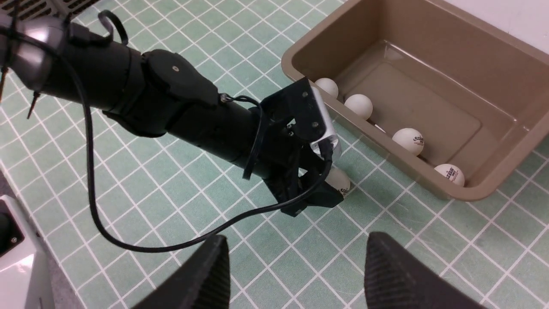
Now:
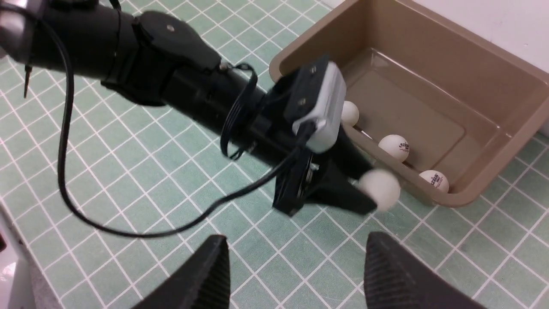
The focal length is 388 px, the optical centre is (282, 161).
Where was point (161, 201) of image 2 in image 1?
[175, 194]
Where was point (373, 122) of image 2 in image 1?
[386, 116]
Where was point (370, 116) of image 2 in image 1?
[384, 109]
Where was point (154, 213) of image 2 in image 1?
[168, 207]
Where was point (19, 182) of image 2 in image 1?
[36, 176]
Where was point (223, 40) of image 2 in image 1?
[235, 34]
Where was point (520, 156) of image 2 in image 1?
[537, 149]
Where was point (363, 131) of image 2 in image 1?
[376, 125]
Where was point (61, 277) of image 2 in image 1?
[77, 269]
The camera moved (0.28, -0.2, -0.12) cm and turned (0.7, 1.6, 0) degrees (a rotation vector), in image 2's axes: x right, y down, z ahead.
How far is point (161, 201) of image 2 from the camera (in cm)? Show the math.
Match in image 1: (175, 194)
Lens distortion: small
Corrected for the turn = (175, 194) rotated by (-0.7, -1.6, 0) degrees = (163, 199)
Shift in x = 163 - 161 = 2 px, too small to triangulate
Estimated depth: about 54.5 cm
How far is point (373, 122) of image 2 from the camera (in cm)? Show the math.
Match in image 1: (386, 116)
Lens distortion: small
Corrected for the turn = (386, 116) rotated by (-0.7, -1.6, 0) degrees = (374, 121)
Shift in x = 374 - 373 = 1 px, too small to triangulate
Estimated depth: about 57.2 cm
